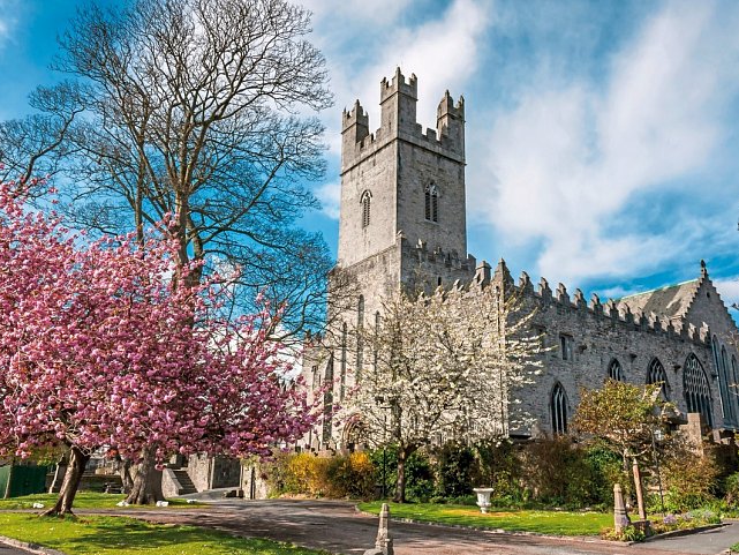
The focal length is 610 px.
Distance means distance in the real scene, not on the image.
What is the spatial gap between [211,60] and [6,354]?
12.1 m

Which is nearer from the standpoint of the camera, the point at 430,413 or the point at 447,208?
the point at 430,413

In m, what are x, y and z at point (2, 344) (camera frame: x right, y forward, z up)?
(-6.69, 11.24, -1.22)

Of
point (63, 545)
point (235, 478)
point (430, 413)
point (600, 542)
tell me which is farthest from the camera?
point (235, 478)

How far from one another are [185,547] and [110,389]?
3164 millimetres

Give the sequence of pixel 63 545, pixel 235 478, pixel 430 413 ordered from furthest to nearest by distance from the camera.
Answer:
pixel 235 478, pixel 430 413, pixel 63 545

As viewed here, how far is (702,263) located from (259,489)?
33.3 m

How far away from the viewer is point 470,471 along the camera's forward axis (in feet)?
73.4

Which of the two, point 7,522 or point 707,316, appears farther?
point 707,316

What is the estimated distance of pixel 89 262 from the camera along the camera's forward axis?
43.6 ft

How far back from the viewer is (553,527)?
44.6 feet

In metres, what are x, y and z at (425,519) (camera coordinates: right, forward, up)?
(1.44, 15.61, -6.16)

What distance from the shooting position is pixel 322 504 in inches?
828

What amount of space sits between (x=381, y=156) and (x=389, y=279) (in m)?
11.4

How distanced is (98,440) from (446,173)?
3385cm

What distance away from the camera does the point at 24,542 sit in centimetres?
1002

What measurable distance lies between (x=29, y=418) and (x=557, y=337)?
2527 centimetres

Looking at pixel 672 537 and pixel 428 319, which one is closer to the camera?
pixel 672 537

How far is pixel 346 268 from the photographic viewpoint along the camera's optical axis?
36.7 meters

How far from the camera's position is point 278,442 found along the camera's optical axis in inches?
529

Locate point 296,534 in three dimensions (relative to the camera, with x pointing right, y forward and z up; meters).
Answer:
(-1.44, 12.20, -5.11)

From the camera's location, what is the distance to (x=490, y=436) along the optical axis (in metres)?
22.0

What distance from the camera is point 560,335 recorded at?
31014mm
